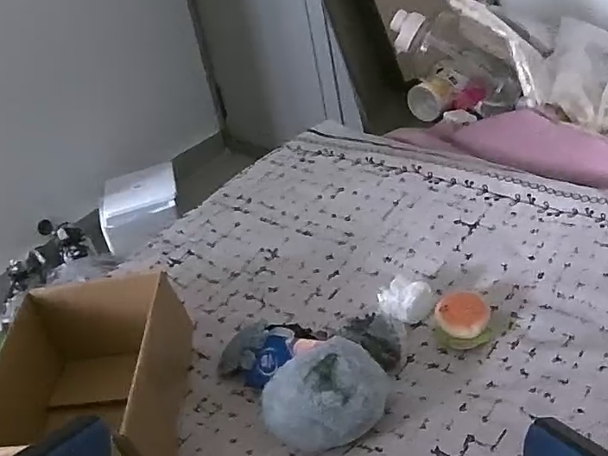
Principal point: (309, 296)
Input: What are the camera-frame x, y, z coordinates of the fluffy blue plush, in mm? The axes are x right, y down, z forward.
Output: (10, 96, 465)
